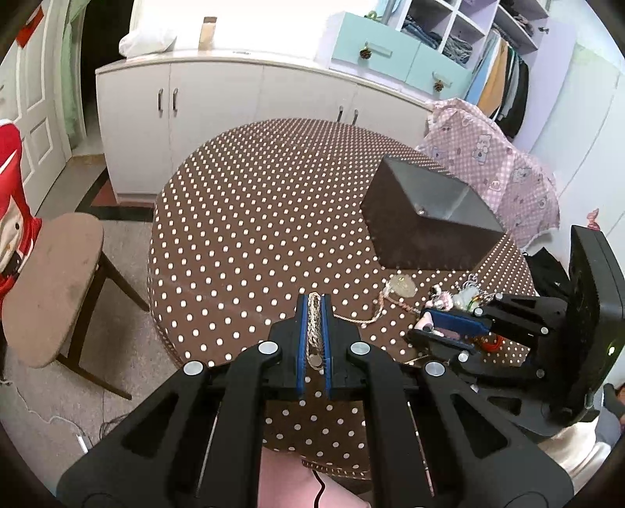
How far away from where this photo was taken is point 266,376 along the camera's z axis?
69 mm

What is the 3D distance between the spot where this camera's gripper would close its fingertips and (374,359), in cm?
6.3

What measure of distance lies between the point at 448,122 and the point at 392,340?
1.134m

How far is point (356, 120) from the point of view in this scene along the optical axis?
94.2 centimetres

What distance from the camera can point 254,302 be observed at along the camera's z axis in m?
0.162

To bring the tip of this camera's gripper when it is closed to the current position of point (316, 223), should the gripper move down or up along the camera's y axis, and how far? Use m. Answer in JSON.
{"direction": "up", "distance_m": 0.052}

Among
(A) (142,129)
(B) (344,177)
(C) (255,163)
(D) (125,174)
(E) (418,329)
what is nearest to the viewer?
(E) (418,329)

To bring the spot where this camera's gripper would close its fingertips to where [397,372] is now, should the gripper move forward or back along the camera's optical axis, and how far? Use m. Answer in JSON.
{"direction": "back", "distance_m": 0.067}

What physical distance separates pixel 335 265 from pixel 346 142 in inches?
11.17

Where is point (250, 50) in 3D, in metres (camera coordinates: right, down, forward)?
(-0.346, -1.042, 0.975)

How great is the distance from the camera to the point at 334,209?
0.257 m

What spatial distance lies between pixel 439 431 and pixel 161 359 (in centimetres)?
87.1

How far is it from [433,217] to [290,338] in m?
0.148

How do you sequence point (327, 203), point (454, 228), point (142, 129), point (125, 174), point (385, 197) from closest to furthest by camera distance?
point (454, 228)
point (385, 197)
point (327, 203)
point (142, 129)
point (125, 174)

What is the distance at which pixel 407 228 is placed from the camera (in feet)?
0.603

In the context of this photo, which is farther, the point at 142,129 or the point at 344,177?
the point at 142,129

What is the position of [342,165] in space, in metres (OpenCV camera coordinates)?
(0.041, -0.109, 0.333)

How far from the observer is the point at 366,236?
24.2cm

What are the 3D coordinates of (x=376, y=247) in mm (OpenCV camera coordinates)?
(60, 6, 227)

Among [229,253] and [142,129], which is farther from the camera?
[142,129]

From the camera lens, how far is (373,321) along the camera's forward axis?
6.83 inches

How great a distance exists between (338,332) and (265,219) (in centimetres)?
15.4

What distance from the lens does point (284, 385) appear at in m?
0.065

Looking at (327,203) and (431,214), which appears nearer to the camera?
(327,203)

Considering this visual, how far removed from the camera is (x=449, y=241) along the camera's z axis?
198 mm

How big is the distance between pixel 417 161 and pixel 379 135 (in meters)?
0.107

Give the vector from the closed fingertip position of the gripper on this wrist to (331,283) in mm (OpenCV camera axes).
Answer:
(14, -2, 60)
